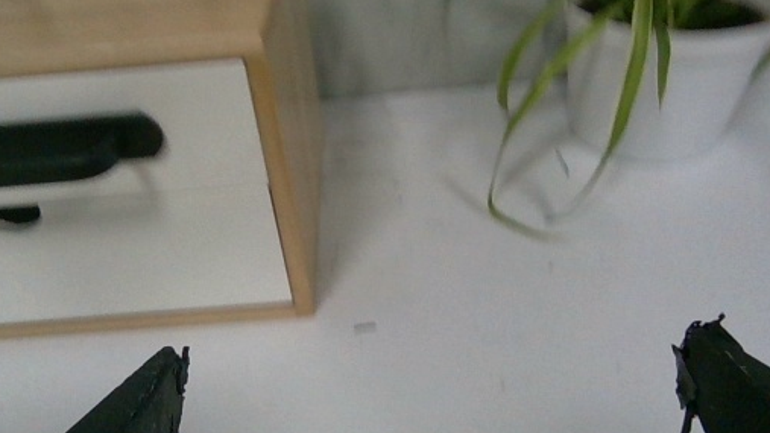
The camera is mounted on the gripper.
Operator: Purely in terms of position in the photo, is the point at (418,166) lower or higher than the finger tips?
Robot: Higher.
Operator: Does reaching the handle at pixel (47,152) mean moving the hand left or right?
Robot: Left.
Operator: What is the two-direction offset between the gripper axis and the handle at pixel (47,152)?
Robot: Left: 170mm; down: 60mm.
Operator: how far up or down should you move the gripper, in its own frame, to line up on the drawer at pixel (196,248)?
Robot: Down: 144mm.
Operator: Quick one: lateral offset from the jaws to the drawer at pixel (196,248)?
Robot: Left: 112mm.
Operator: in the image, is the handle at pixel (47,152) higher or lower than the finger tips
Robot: Higher.
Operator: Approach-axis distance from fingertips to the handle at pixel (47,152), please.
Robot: 211mm.
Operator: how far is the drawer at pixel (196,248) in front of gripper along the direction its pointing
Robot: 249mm.
